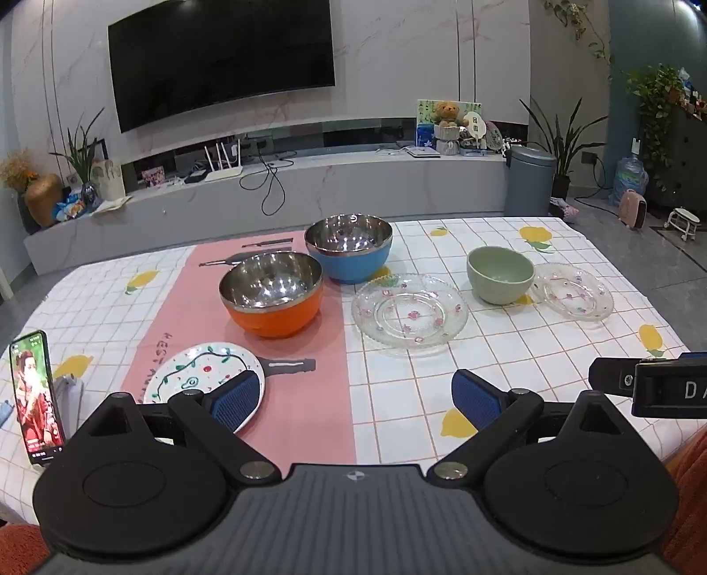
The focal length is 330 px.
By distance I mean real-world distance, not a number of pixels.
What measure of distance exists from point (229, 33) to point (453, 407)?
1.770 m

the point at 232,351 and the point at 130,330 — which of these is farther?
the point at 130,330

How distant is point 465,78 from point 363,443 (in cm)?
188.1

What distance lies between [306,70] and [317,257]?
54.14 inches

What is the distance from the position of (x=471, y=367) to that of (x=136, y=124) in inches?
76.70

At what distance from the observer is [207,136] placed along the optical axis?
155.7cm

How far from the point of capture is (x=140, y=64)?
1.138 meters

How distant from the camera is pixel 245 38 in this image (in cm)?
118.0

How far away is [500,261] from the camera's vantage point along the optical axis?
45.0cm

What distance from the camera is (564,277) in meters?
0.470

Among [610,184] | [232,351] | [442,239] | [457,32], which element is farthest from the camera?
[610,184]

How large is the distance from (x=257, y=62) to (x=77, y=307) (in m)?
1.403

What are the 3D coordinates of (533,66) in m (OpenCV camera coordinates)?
(1.064, -1.351, 1.380)

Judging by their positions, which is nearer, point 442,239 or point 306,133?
point 442,239

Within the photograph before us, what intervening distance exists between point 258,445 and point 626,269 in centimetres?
167.1

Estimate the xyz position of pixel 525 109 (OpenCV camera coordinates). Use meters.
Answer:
(1.035, -1.117, 1.557)

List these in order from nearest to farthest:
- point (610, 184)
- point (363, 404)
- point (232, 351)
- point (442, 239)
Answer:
point (363, 404) < point (232, 351) < point (442, 239) < point (610, 184)

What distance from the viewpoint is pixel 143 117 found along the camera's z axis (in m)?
1.329

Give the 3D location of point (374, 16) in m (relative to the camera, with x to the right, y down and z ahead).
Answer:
(0.105, -1.423, 1.239)

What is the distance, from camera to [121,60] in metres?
1.089

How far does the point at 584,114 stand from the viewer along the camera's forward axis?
4.992ft

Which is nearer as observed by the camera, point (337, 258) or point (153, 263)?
point (337, 258)

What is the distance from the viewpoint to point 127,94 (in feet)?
4.004
